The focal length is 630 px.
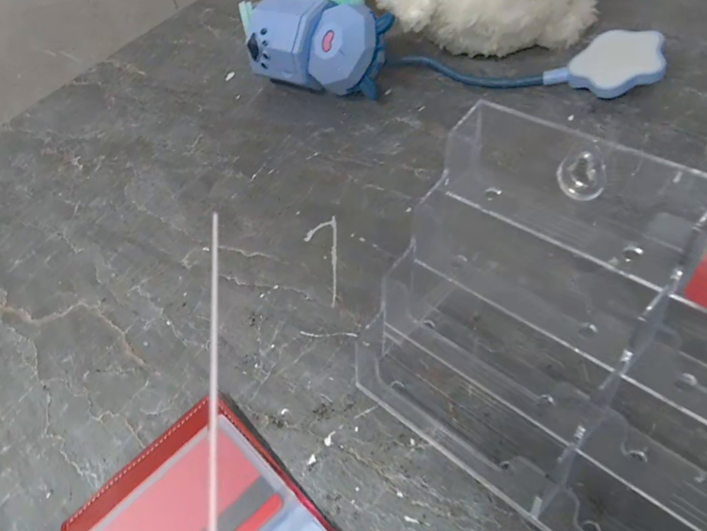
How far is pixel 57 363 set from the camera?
36.9 centimetres

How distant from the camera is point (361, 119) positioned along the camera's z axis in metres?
0.477

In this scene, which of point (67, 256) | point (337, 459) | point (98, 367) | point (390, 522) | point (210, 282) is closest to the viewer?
point (390, 522)

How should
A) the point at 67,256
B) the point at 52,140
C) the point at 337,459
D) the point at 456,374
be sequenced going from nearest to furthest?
the point at 337,459 → the point at 456,374 → the point at 67,256 → the point at 52,140

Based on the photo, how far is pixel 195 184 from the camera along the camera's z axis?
45.8cm

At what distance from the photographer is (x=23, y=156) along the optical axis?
521mm

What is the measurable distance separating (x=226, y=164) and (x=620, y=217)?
27.8cm

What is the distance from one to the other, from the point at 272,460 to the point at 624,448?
0.155 m

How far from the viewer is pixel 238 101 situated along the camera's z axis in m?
0.517

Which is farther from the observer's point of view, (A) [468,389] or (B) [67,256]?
(B) [67,256]

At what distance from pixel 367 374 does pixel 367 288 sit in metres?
0.056

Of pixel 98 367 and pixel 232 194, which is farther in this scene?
pixel 232 194

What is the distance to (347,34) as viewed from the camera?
1.497 feet

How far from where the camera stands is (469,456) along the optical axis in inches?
12.08

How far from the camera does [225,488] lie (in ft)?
0.970

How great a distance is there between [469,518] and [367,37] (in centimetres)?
30.6

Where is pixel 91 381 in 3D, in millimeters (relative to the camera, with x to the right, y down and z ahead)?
(-160, 66, 357)

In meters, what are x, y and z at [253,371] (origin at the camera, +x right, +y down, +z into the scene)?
(-0.059, 0.056, 0.349)

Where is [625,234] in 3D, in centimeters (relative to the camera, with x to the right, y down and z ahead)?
(10.1, -1.0, 27.9)

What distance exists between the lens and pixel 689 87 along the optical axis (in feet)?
1.459

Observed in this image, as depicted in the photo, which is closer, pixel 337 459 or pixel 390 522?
pixel 390 522

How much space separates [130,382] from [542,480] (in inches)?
8.66

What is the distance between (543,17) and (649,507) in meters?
0.301
